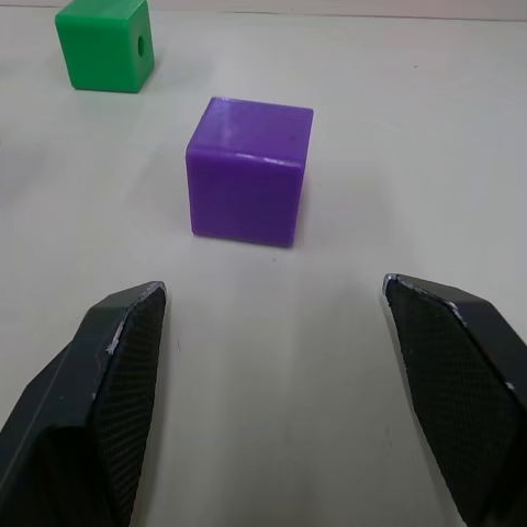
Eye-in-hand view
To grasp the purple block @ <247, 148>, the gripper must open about 0.028 m.
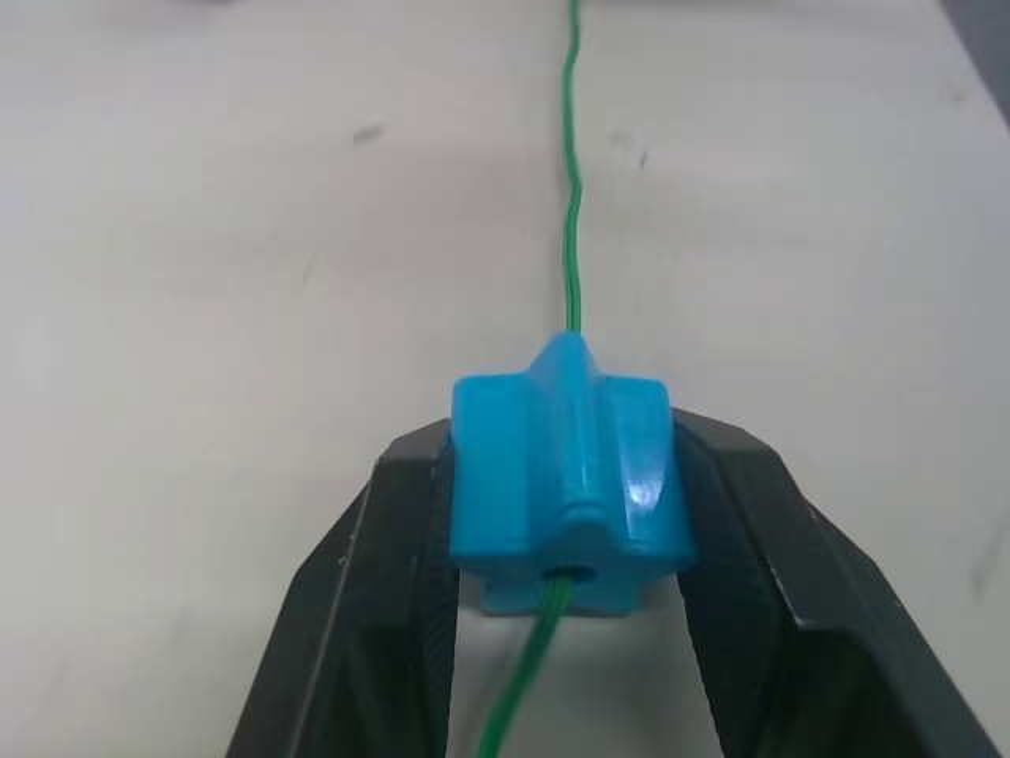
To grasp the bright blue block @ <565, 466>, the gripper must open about 0.029 m.
